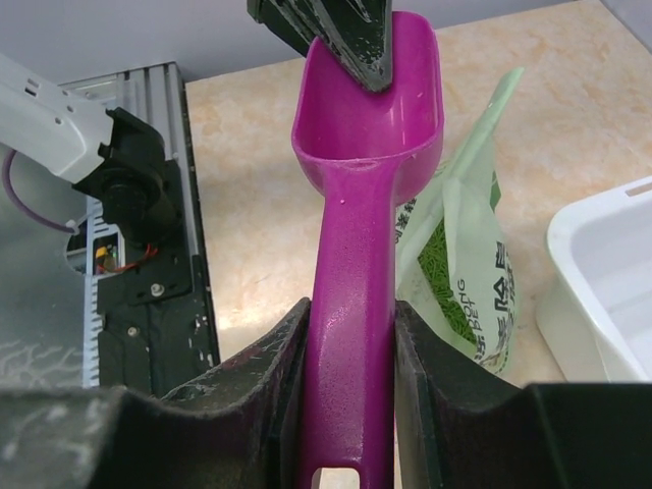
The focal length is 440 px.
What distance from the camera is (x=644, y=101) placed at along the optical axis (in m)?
0.586

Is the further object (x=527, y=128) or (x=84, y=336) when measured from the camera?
(x=527, y=128)

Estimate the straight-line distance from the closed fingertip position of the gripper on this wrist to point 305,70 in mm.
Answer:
112

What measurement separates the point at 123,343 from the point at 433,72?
42.4 cm

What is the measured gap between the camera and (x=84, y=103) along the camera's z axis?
40.9cm

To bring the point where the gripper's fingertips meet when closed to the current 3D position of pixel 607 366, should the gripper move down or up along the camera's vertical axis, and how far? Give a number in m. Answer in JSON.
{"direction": "down", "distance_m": 0.066}

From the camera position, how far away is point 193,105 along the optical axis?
2.187 ft

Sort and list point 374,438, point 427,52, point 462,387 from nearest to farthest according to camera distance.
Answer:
point 462,387 < point 374,438 < point 427,52

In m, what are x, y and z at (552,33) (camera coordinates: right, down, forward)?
(0.366, -0.342, 0.678)

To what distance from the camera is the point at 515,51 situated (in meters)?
0.663

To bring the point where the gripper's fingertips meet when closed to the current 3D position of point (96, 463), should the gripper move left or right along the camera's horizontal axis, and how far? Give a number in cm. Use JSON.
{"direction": "left", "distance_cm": 2.6}

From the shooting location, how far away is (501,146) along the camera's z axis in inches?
22.46

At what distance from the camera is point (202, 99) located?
2.204 ft

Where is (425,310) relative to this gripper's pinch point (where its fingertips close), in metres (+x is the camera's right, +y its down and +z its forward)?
(0.074, 0.034, 0.215)

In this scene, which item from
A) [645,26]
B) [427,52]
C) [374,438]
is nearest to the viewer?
[374,438]

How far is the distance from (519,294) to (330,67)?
356 mm

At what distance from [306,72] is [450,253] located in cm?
13.0

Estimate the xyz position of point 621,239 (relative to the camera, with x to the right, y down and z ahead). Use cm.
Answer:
(27.5, -0.4, 38.3)

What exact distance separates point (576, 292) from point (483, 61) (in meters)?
0.477

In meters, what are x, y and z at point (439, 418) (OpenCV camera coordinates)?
(0.017, 0.025, 0.063)

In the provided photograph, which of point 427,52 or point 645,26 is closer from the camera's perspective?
point 427,52

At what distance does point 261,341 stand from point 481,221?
0.211 m

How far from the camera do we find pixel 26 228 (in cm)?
57.3

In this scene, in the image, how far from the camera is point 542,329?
42.4 cm

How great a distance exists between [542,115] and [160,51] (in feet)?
1.900

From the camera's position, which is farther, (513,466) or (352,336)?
(352,336)

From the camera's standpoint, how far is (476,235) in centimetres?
27.2
